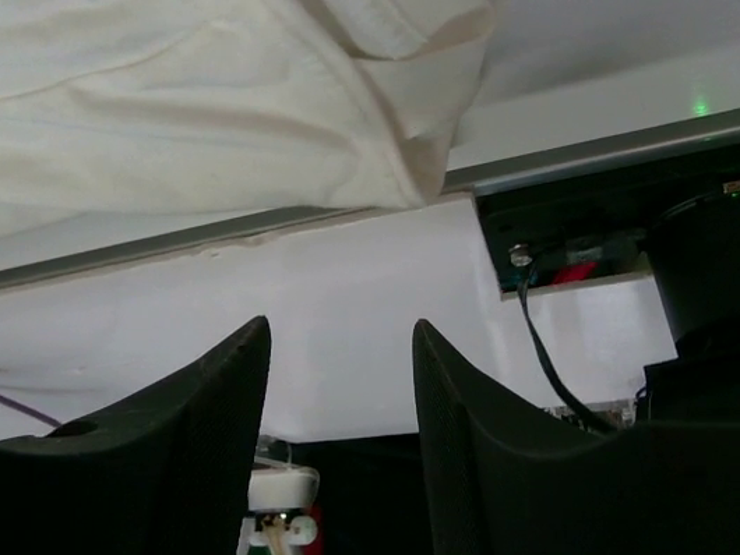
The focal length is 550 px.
Query: How far does the white t-shirt at (182, 95) sit from point (513, 88)? In inches, please.
Result: 4.6 inches
Query: how far away is the white t-shirt at (182, 95) from the camera in this shot
In inches, please.
Result: 7.4 inches
Query: Which is nearest the camera out of point (143, 50) and point (602, 144)?
Result: Point (143, 50)
Query: Any idea how far point (190, 368) is from point (98, 374)? In inches, please.
Result: 16.9 inches
Query: How far is point (233, 7) from me, looking through this camera? In inches, please.
Result: 6.0 inches
Query: How far into the scene is point (231, 435), counting from the camera? In inches, please.
Result: 4.2 inches
